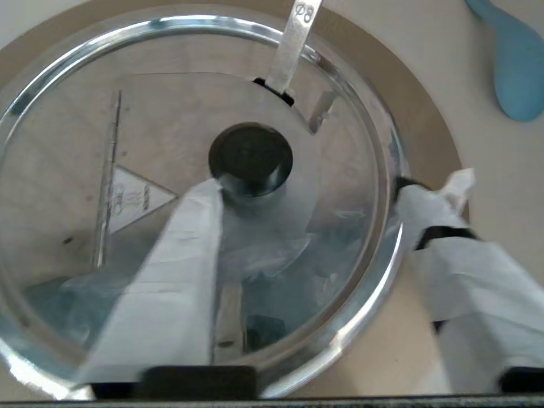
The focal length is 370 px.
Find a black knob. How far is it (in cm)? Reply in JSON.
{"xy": [250, 160], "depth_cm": 19.3}
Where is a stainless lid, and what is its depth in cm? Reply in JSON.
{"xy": [57, 170], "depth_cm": 20.6}
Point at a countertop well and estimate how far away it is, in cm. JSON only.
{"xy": [426, 135], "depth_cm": 23.3}
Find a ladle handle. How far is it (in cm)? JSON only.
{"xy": [294, 45], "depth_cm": 21.6}
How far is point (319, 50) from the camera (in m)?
0.24
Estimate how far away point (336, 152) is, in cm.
22.2
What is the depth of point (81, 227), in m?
0.19
